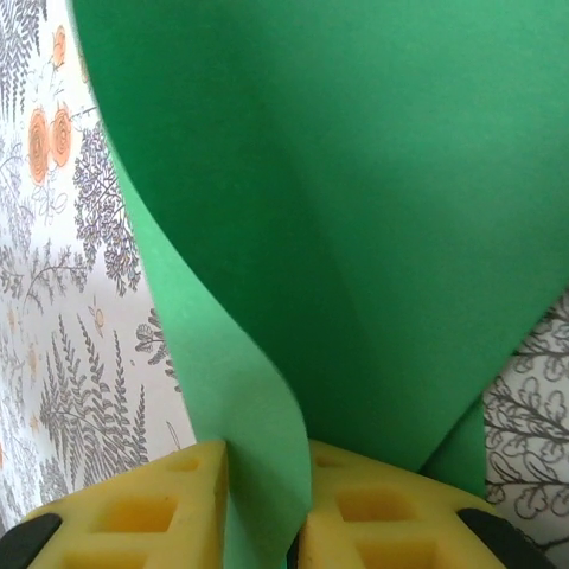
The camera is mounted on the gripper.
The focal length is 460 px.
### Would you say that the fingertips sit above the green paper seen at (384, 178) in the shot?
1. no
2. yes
1

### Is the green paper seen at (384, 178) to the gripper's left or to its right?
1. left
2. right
2

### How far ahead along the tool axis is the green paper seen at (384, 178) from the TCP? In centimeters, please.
0.8 centimeters

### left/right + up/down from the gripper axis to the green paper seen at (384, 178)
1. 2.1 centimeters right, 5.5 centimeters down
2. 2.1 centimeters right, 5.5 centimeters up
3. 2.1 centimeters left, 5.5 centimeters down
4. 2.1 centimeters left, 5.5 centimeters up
2

